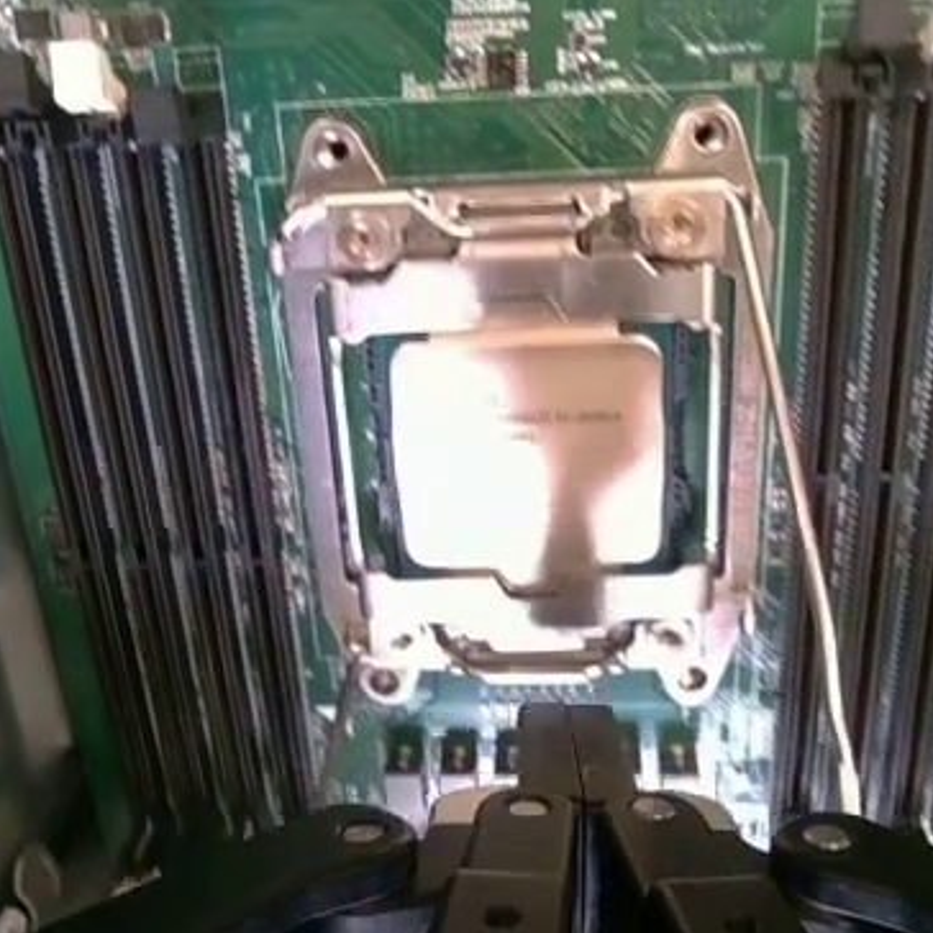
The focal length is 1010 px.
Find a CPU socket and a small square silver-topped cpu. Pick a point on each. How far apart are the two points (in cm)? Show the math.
CPU socket: at (526, 380), depth ≈ 15.8 cm
Small square silver-topped cpu: at (526, 431), depth ≈ 16.1 cm
Offset in the image plane ≈ 0.8 cm
Depth offset = 16.1 - 15.8 = 0.3 cm
Straight-line distance = sqrt(offset in the image plane^2 + depth offset^2) = sqrt(0.8^2 + 0.3^2) = 0.9 cm
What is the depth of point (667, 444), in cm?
16.2
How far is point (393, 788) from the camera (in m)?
0.193
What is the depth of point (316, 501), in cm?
17.3
